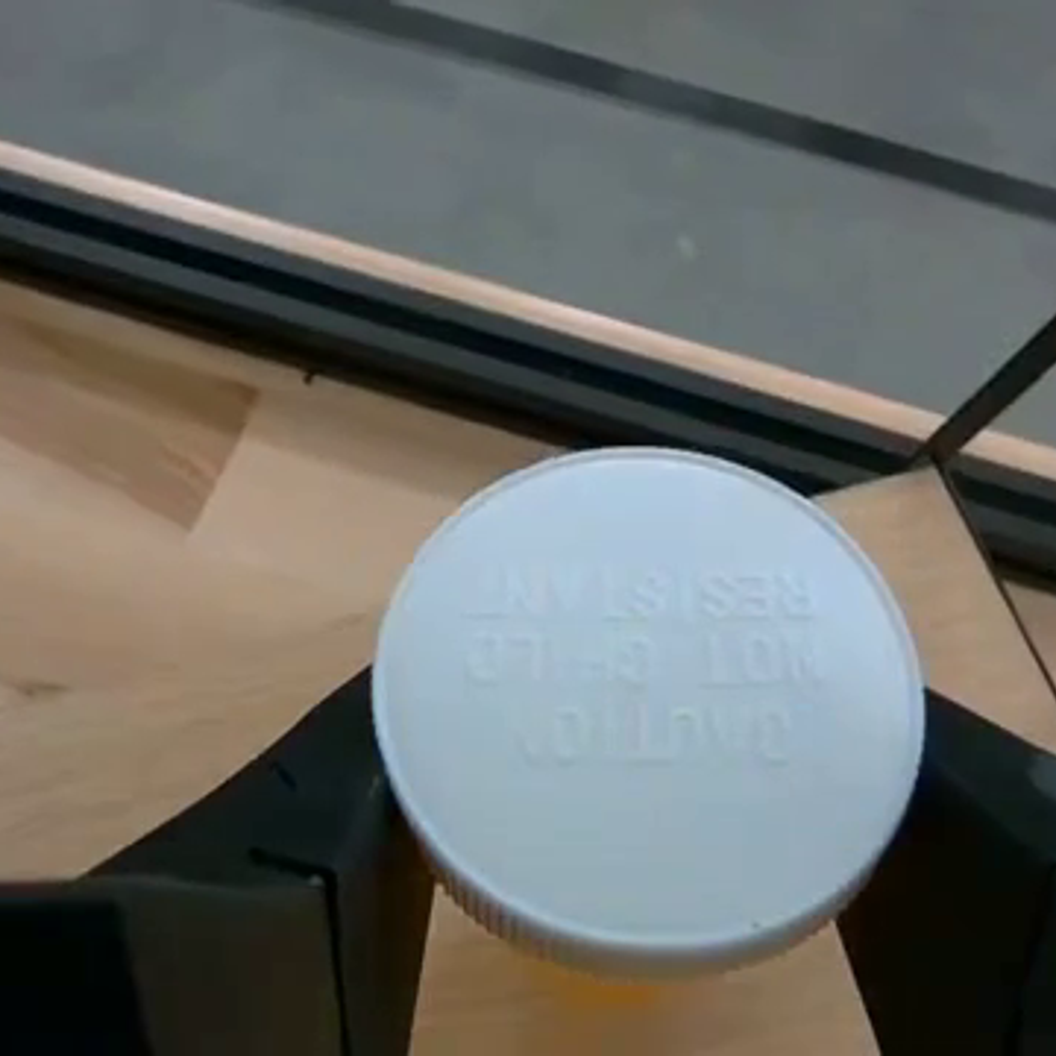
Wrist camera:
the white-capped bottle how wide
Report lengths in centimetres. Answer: Approximately 4.1 centimeters.
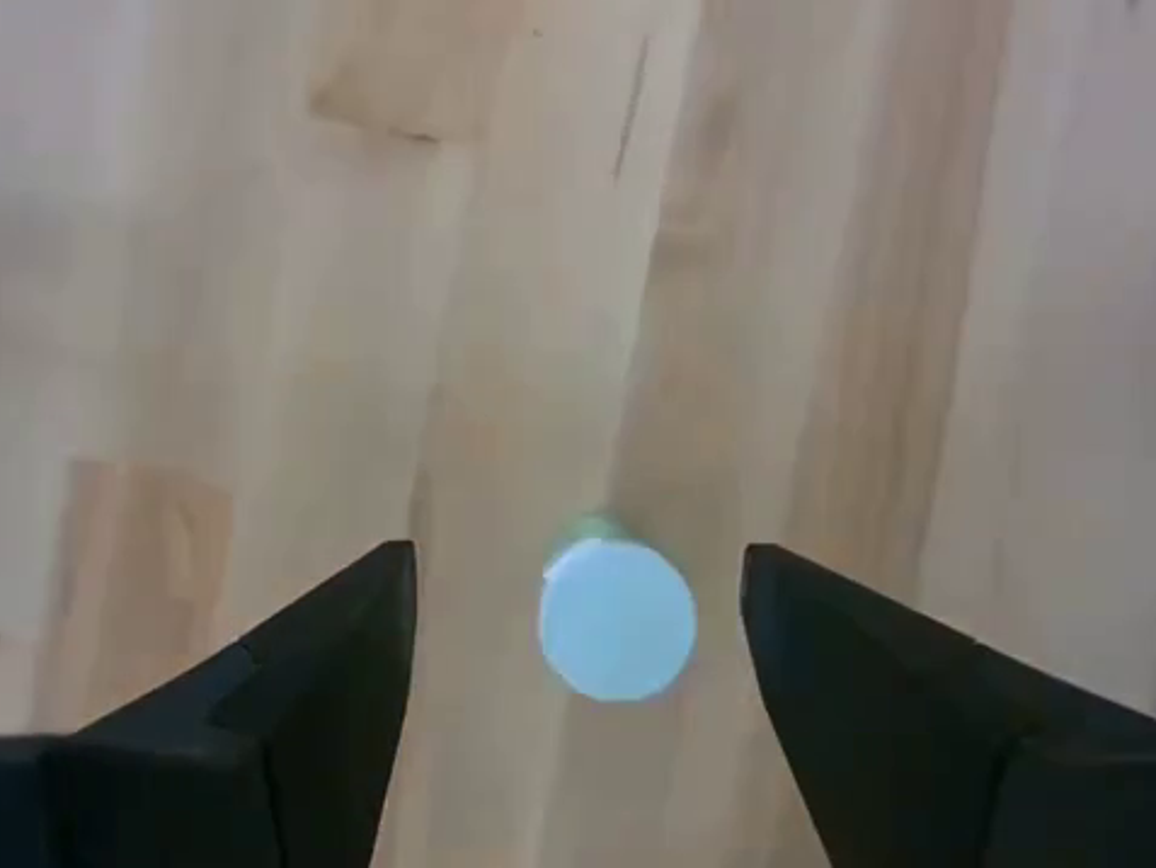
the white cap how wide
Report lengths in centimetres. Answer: Approximately 2.8 centimeters.
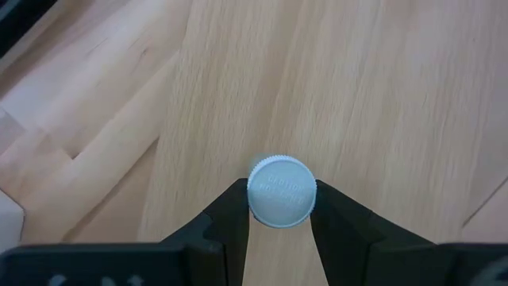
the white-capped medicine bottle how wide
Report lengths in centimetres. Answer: Approximately 2.5 centimeters.
